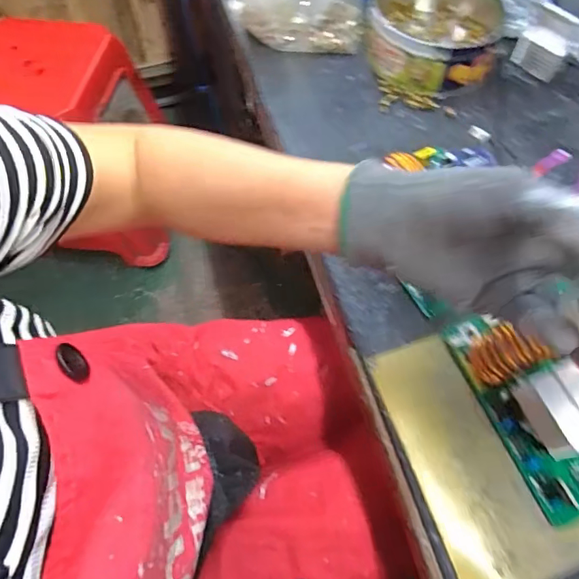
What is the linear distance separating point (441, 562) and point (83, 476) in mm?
236

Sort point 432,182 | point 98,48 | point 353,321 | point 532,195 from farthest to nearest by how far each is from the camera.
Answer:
point 98,48
point 353,321
point 432,182
point 532,195

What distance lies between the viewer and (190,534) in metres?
0.33

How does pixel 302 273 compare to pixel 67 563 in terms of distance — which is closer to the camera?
pixel 67 563

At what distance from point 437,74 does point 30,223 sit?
1.383 ft

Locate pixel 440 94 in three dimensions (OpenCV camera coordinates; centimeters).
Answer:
(17.1, -22.0, 49.9)

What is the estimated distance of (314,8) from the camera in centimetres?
52.7

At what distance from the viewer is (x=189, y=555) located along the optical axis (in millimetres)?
324

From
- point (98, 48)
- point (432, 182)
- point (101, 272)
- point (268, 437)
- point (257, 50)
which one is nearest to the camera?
point (432, 182)

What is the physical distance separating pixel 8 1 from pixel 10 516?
4.877 ft

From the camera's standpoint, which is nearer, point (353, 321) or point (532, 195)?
point (532, 195)

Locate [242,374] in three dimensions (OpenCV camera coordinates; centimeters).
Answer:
(-4.9, 8.8, 49.6)

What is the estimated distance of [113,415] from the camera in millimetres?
270

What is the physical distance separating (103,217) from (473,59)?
16.01 inches

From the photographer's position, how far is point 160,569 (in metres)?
0.28

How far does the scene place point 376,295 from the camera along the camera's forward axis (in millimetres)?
401

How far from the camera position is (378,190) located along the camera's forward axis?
243mm

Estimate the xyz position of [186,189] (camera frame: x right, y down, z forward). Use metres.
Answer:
(-0.070, -0.069, 0.316)

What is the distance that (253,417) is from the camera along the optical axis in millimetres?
495

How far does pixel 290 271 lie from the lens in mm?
1262

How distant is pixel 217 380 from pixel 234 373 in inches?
0.75

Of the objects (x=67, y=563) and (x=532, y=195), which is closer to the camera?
(x=532, y=195)

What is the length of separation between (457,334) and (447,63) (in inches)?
11.36
